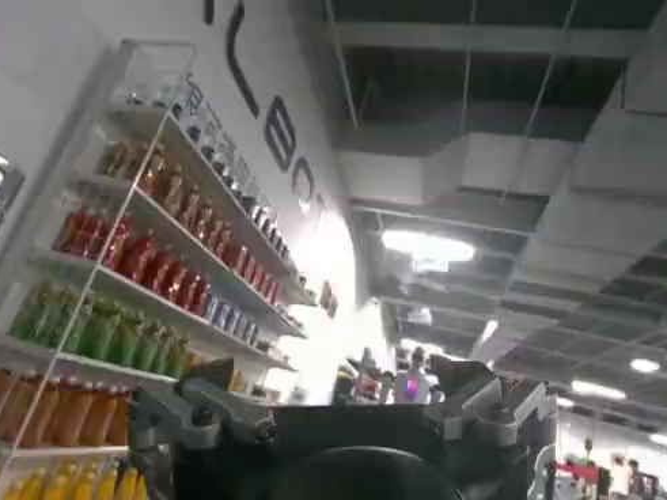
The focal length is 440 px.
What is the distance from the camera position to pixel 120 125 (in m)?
1.56

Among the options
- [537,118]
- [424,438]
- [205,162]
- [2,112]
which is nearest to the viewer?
[424,438]

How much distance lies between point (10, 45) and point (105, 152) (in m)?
0.41

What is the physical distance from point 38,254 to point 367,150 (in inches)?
108.98

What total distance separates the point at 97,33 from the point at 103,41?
0.120 ft

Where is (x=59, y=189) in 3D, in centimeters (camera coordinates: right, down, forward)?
(-89.5, -19.7, 139.7)

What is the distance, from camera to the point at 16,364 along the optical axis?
129.9 cm

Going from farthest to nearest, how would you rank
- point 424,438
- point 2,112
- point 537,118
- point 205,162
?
point 537,118, point 205,162, point 2,112, point 424,438

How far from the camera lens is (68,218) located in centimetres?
144.5

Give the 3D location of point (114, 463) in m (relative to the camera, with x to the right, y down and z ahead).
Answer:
(-0.839, 0.819, 1.633)

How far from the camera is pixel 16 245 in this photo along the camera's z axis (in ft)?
4.32

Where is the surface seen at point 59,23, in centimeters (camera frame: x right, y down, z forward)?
(-88.3, -72.7, 138.0)

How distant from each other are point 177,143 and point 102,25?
0.48m

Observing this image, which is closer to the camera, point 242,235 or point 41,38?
point 41,38

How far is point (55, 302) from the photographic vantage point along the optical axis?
135.8cm

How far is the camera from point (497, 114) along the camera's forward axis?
3361 mm

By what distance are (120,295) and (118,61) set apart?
0.86 m

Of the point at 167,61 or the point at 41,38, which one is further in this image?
the point at 167,61

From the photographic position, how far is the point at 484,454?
0.440ft

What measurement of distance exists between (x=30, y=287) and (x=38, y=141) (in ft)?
1.51

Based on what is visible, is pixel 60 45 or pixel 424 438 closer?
pixel 424 438

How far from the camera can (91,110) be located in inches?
59.23

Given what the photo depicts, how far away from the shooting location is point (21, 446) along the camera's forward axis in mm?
1191
